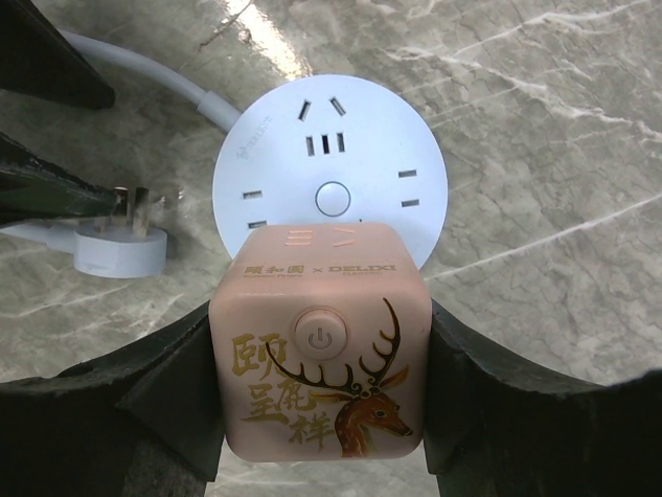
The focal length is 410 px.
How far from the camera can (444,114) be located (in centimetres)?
19.8

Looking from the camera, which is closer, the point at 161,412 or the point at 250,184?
the point at 161,412

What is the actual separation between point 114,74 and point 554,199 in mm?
222

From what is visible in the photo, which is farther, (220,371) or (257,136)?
(257,136)

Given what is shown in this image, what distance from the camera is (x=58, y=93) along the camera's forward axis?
0.171 m

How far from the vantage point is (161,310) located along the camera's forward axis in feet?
0.686

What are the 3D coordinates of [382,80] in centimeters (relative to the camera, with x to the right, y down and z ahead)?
(2.4, -7.9, 19.3)

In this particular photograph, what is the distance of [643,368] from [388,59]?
23.0 cm

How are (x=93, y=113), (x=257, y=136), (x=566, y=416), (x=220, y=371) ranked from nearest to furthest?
(x=566, y=416) → (x=220, y=371) → (x=257, y=136) → (x=93, y=113)

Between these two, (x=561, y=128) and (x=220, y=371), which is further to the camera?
(x=561, y=128)

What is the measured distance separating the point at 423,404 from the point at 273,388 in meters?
0.040

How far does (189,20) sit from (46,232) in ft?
0.372

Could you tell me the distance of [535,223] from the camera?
0.701ft

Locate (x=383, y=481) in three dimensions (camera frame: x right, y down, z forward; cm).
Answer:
(3.1, 13.7, 24.1)

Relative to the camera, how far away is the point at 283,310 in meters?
0.101

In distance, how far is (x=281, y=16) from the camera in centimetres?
18.4

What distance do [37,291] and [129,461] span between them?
16.9 centimetres

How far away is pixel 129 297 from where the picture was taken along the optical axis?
20.6 centimetres

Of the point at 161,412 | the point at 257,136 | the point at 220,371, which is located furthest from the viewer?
the point at 257,136

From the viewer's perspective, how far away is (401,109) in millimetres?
170

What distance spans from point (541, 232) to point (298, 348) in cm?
16.7

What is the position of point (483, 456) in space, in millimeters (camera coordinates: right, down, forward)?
(26, 35, 69)

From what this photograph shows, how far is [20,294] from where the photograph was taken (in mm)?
202
